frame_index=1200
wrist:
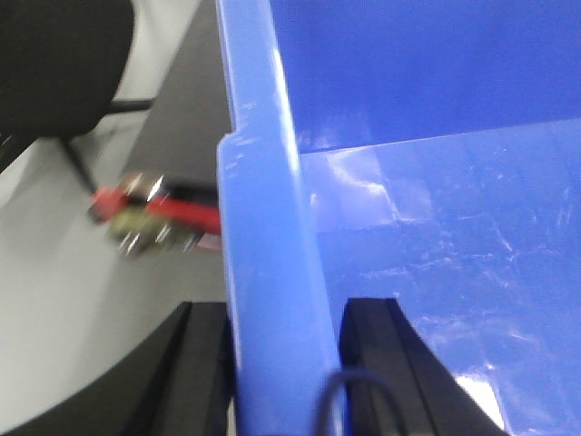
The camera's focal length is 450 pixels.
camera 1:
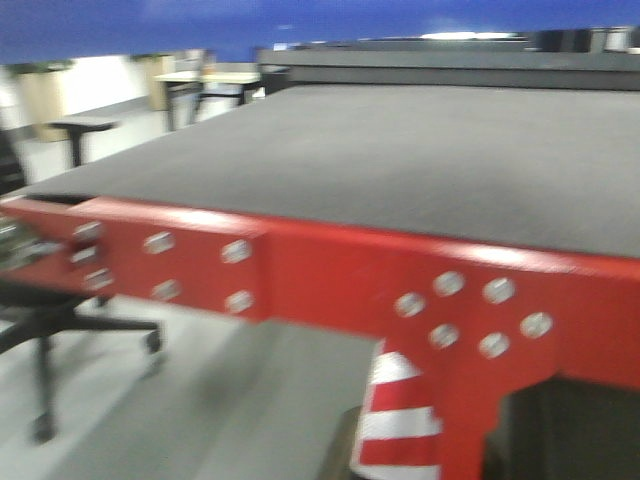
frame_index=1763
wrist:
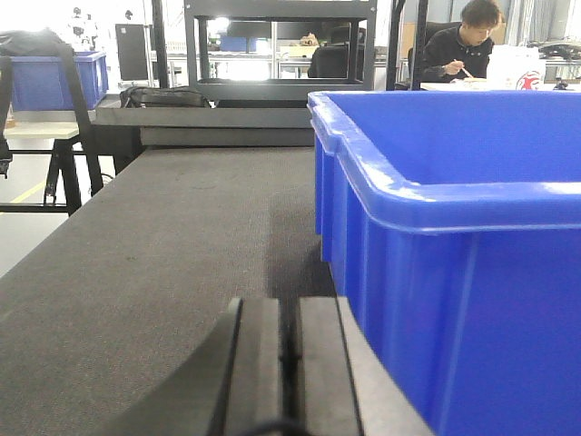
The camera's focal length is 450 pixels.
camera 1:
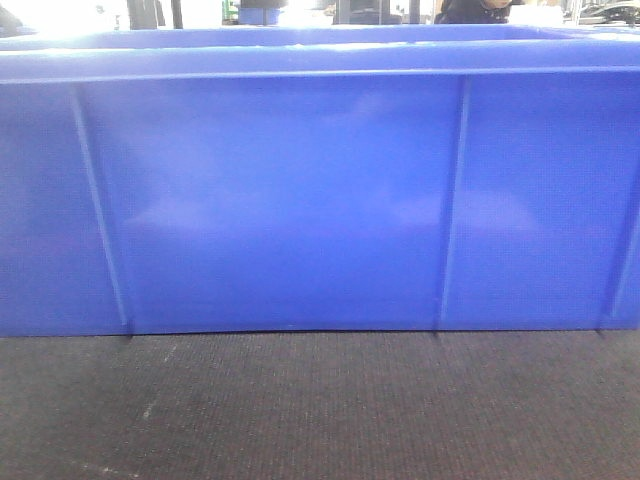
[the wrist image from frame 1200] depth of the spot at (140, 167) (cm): 58.4
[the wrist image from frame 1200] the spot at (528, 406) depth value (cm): 24.4
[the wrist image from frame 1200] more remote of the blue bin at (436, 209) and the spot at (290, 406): blue bin at (436, 209)
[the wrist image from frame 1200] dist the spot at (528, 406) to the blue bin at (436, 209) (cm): 12.4
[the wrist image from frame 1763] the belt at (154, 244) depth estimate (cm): 55.0
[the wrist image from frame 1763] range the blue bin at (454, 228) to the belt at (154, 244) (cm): 43.1
